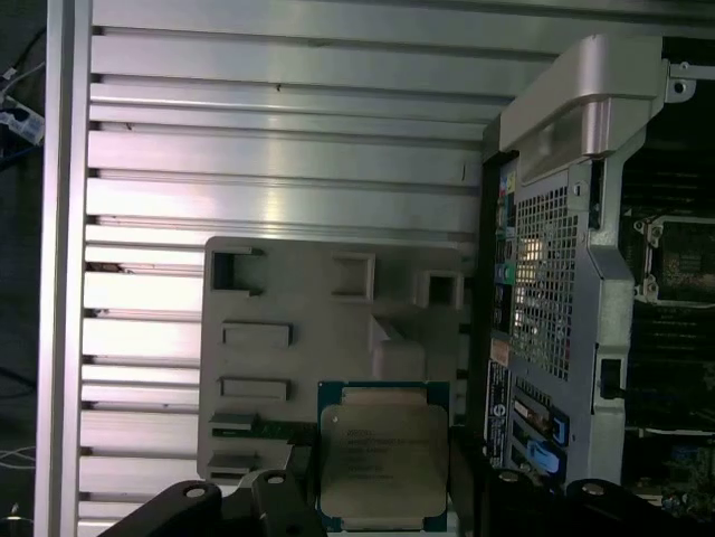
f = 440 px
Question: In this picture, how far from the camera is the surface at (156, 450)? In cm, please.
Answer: 37.9cm from the camera.

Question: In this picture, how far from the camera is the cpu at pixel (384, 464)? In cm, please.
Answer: 14.2cm from the camera.

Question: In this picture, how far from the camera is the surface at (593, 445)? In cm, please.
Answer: 21.6cm from the camera.

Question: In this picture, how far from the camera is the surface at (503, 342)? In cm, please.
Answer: 33.9cm from the camera.

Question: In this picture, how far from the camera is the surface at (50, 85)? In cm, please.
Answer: 36.6cm from the camera.

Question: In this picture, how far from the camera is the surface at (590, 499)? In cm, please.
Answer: 9.8cm from the camera.

